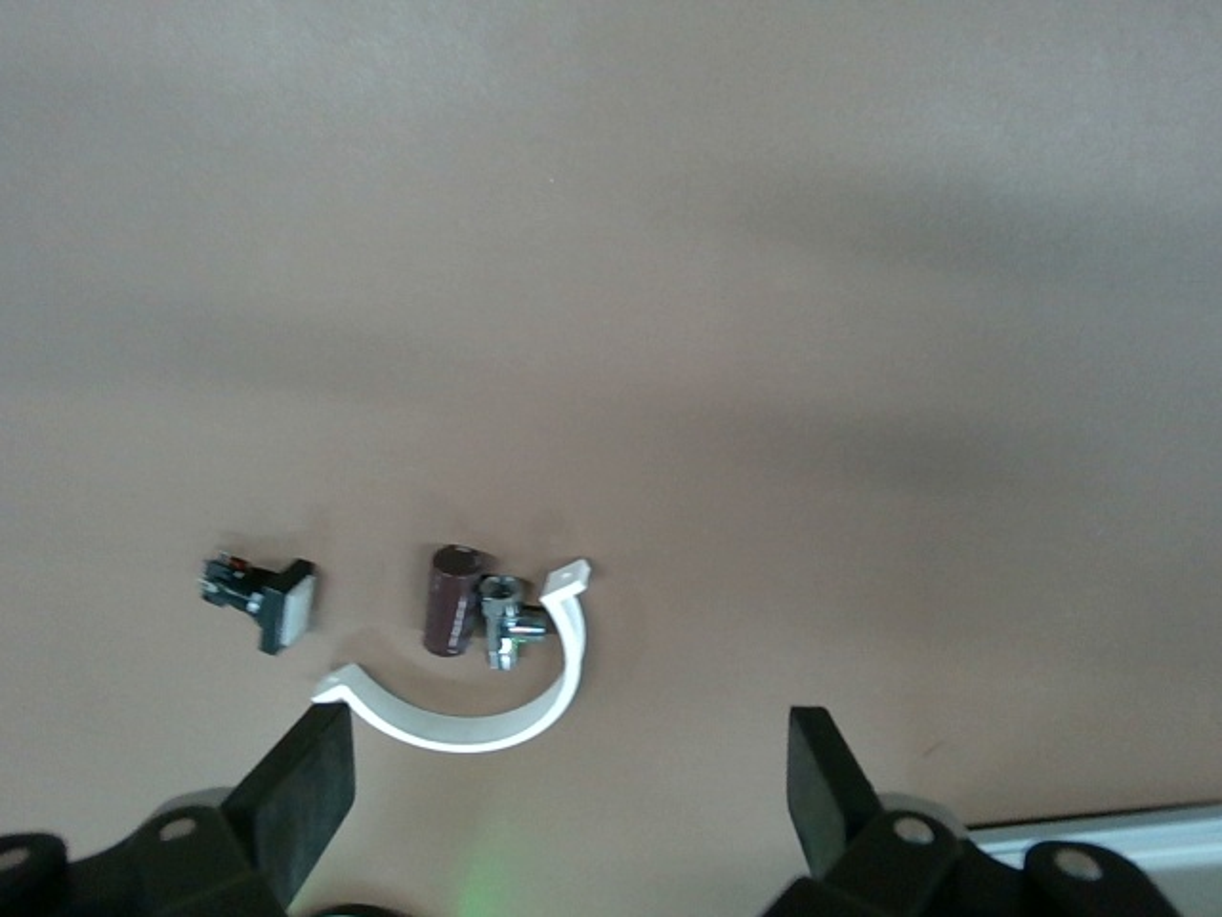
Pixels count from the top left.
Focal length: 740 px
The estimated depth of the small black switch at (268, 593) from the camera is 42 centimetres.
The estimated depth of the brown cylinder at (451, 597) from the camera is 42 centimetres.
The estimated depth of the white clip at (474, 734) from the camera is 48 centimetres.
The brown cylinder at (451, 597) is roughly 3 centimetres across.
